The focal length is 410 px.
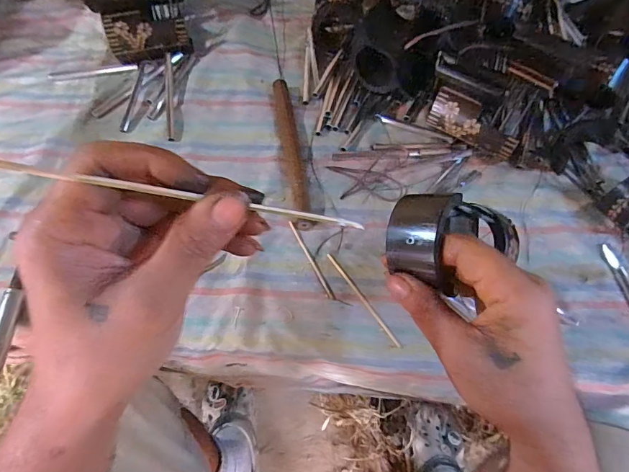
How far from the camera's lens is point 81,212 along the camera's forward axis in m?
0.167

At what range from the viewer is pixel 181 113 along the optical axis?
53.2 cm

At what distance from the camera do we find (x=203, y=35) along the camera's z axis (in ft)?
1.890

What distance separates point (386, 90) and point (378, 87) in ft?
0.037

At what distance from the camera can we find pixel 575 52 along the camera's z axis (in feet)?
1.692

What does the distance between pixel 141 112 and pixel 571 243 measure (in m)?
0.528

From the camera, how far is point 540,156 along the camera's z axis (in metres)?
0.494

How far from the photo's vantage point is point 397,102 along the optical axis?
52.9 cm

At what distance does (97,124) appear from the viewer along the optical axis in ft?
1.739

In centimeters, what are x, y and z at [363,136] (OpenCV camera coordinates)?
(5.8, -11.9, 51.1)

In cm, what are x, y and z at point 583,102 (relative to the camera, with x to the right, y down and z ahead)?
(32.1, -15.8, 50.9)

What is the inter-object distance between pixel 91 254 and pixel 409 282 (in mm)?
175

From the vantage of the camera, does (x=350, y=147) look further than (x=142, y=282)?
Yes

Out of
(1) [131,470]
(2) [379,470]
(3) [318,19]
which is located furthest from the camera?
(2) [379,470]

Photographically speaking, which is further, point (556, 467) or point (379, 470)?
point (379, 470)

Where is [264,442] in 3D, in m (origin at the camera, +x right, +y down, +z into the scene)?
(-0.103, 0.423, 0.823)

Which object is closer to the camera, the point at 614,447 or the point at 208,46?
the point at 614,447

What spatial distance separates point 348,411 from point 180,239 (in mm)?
683

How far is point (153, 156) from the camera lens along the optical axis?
175mm

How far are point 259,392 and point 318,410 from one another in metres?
0.131

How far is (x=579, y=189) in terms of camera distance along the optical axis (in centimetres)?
46.4

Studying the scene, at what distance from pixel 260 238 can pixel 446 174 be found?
22.7 centimetres

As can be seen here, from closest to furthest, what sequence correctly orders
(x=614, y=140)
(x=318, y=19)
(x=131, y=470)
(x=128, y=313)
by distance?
(x=128, y=313) → (x=131, y=470) → (x=614, y=140) → (x=318, y=19)
